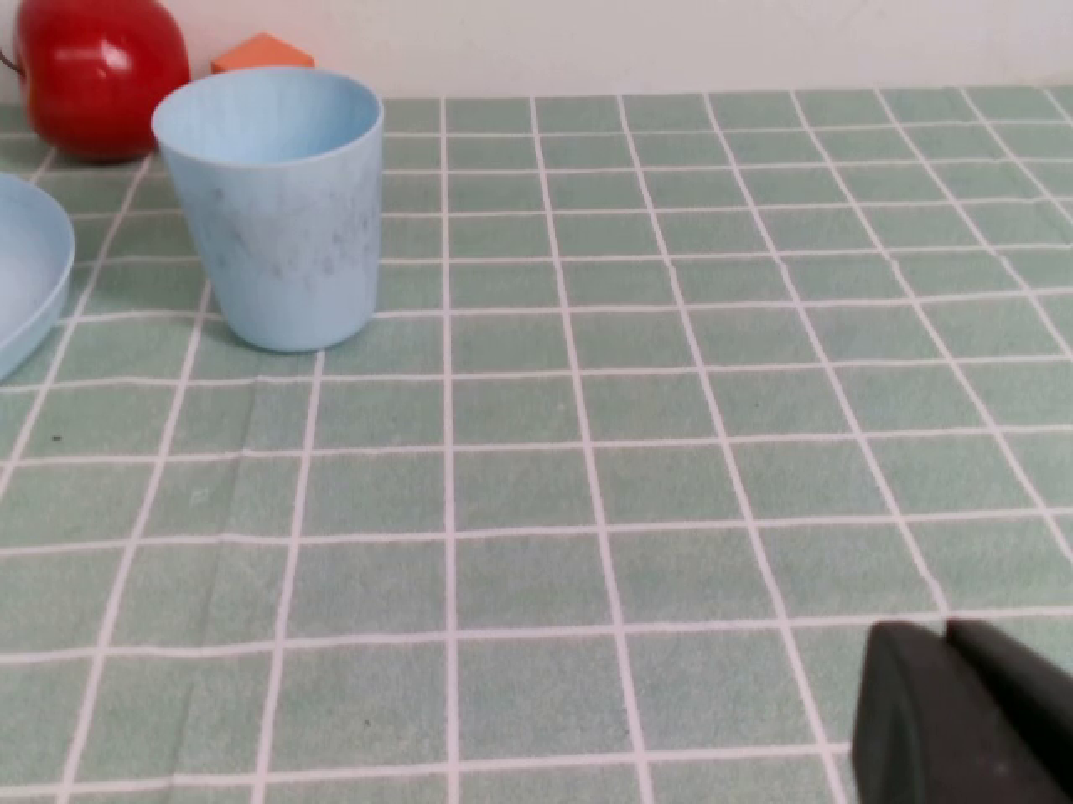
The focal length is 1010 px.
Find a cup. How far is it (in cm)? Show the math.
Pixel: (274, 149)
Edges: (268, 67), (268, 349)
Apparent size = 349 − 67 = 282 px
True size ≈ 10.6 cm
Distance = focal length × true size ÷ apparent size = 1010 × 10.6 ÷ 282 = 38.0 cm
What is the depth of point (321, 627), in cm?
29.7
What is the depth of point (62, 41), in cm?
45.6
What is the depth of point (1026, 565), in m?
0.33
